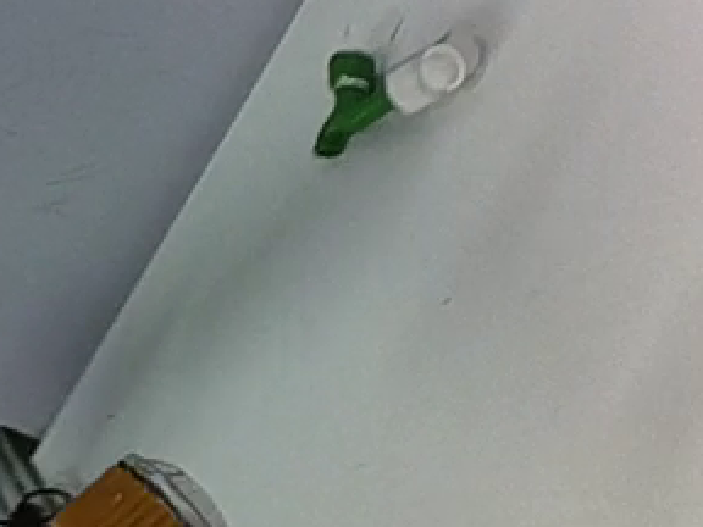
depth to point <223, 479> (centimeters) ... 60.7
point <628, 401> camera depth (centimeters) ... 43.7
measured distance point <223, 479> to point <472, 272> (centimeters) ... 23.8
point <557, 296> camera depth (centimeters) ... 49.3
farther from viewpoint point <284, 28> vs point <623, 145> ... point <284, 28>
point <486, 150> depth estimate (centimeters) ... 57.3
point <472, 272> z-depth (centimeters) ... 54.2
